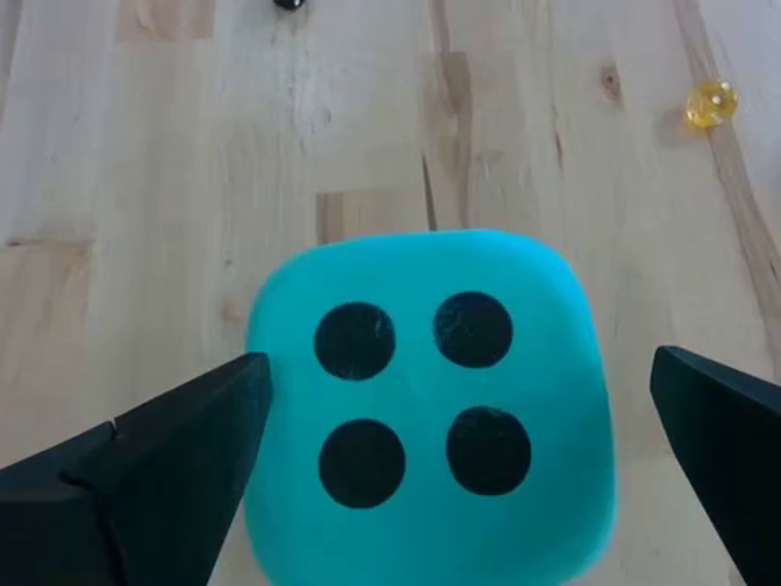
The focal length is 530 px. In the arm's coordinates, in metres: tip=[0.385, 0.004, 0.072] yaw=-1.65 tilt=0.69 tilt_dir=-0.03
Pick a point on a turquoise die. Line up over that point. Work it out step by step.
Turquoise die: pixel (430, 399)
Spot straight below the gripper: (474, 382)
Error right in the picture ≈ -0.010 m
Error up in the picture ≈ -0.004 m
Picture right, in the arm's axes = (cos(yaw), sin(yaw)) = (cos(-1.65), sin(-1.65)) = (-0.079, -0.997)
Picture up, in the arm's axes = (-sin(yaw), cos(yaw)) = (0.997, -0.079)
Move = error right × picture right + error up × picture up = -0.010 × (-0.079, -0.997) + (-0.004) × (0.997, -0.079) = (-0.003, 0.010) m
New position = tip + move = (0.385, 0.004) + (-0.003, 0.010) = (0.382, 0.014) m
Distance to move = √((-0.003)² + 0.010²) = 0.010 m
Lined up already (within 0.02 m)? 0.010 < 0.02, so yes
